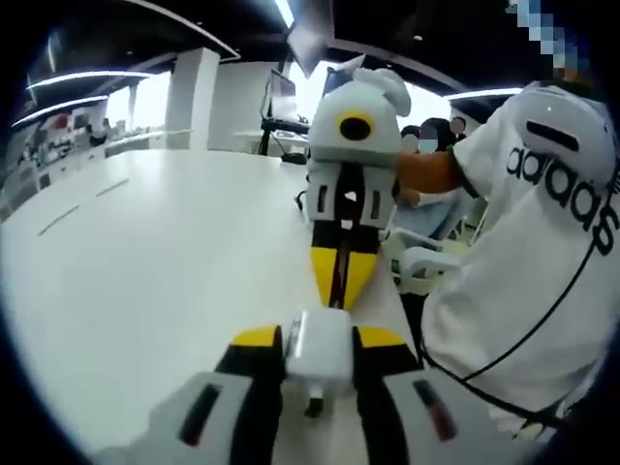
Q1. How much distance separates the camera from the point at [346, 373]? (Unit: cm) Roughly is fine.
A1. About 7 centimeters

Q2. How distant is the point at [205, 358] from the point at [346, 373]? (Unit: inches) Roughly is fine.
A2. About 3 inches

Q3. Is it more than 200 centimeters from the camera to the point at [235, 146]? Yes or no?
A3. Yes

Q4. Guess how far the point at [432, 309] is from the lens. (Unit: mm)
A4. About 297 millimeters

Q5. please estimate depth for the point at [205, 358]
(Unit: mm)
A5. About 98 millimeters

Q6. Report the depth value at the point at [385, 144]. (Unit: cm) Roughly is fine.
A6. About 15 centimeters

